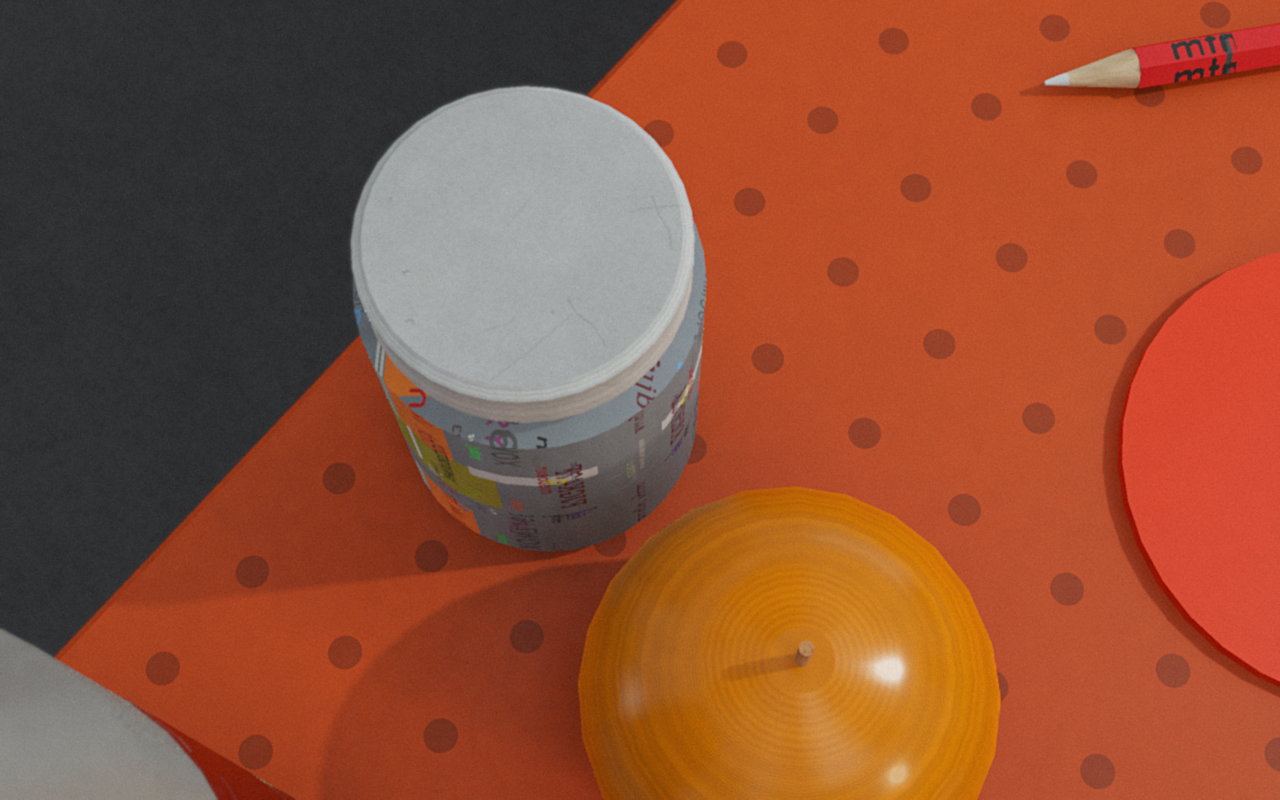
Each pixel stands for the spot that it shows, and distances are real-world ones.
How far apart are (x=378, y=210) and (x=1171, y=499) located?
186mm

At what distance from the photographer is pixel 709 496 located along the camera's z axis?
391 mm

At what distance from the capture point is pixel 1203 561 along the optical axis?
15.03 inches

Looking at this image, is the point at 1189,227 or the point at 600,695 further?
the point at 1189,227

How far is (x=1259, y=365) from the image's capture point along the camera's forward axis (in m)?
0.396

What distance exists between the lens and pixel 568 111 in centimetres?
31.1

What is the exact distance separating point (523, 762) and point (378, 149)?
1.038 metres

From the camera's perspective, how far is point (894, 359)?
40.1 centimetres

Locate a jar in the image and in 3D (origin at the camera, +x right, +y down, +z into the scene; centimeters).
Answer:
[534, 313], at (-1.8, -1.4, 29.9)

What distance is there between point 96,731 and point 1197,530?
0.264m

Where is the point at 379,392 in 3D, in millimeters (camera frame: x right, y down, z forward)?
(-58, -2, 400)

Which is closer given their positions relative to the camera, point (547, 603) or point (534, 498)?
point (534, 498)

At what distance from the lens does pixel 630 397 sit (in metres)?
0.313

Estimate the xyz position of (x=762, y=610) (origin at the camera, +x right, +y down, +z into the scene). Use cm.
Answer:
(2.1, 3.6, 31.0)

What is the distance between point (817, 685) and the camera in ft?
1.000

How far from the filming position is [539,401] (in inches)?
11.67

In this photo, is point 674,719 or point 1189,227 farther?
point 1189,227

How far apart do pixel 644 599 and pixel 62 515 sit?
1.035 m
